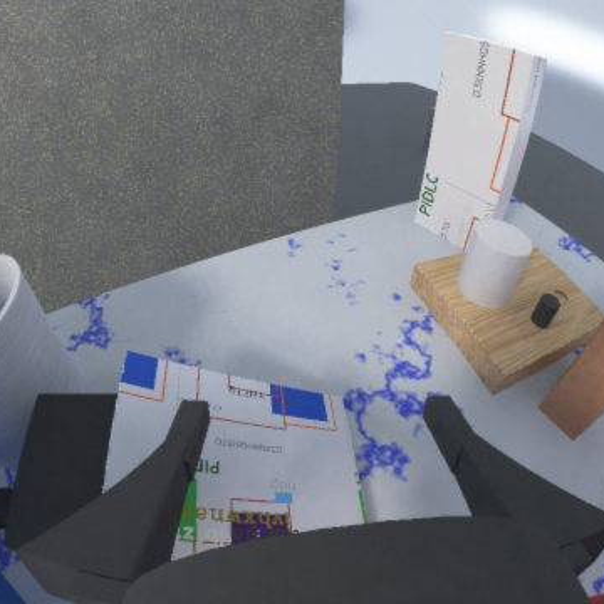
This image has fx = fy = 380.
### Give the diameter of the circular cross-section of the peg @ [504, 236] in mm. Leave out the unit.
37

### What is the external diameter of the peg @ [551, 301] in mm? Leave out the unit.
14

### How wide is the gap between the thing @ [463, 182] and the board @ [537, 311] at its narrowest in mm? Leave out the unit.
9

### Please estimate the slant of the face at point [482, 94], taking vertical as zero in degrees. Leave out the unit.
0

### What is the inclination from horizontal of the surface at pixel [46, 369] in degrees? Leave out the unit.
90

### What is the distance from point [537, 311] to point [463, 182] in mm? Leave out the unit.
113

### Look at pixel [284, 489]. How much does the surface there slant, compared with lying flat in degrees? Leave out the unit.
28

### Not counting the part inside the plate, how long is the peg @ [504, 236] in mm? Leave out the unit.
40

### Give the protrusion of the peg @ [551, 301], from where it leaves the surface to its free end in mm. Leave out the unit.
17

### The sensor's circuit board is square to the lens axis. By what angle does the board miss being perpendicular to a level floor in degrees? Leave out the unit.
44

